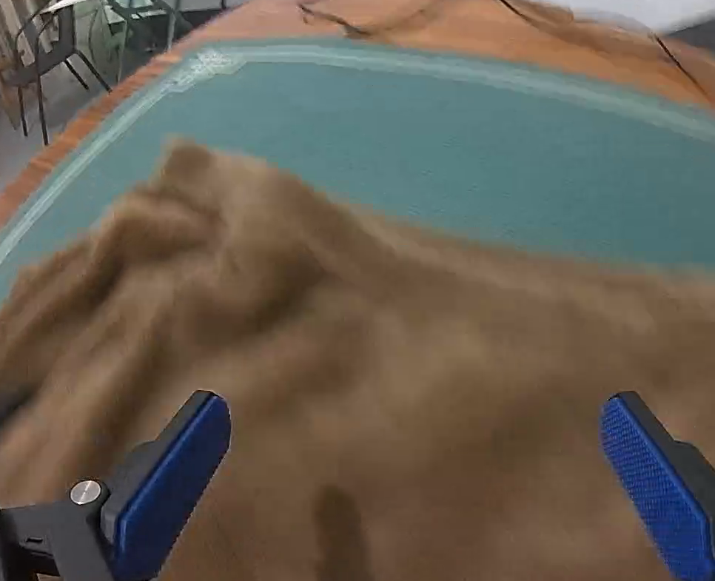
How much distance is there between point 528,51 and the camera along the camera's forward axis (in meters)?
0.371

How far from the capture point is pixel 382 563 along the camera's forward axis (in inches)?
5.23

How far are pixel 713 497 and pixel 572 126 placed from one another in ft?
0.966

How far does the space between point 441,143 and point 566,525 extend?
0.239 metres

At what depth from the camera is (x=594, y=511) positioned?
0.418 feet

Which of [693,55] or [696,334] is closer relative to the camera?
[696,334]

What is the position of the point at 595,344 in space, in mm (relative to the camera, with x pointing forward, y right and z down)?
(164, 94, 23)

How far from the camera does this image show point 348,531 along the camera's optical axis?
14.2cm

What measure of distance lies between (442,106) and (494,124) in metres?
0.043

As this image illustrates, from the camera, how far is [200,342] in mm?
191

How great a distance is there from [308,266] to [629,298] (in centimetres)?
13.6

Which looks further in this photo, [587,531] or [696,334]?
[696,334]

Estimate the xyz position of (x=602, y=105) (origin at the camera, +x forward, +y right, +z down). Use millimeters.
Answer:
(302, 191, -147)

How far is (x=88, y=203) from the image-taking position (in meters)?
0.305

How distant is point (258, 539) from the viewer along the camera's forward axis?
14.4 cm

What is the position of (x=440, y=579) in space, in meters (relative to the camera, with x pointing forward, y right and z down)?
(0.127, 0.024, 0.096)

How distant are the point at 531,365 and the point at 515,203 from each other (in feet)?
0.386

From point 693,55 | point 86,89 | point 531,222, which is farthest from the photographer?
point 86,89

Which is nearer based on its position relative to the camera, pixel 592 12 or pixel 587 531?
pixel 587 531

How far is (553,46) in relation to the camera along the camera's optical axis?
0.377m

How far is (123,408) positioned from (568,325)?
18.8 centimetres

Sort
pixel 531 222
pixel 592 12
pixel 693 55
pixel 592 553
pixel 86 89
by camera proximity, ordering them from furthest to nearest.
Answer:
pixel 86 89 > pixel 592 12 > pixel 693 55 > pixel 531 222 > pixel 592 553

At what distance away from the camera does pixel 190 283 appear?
0.617 feet
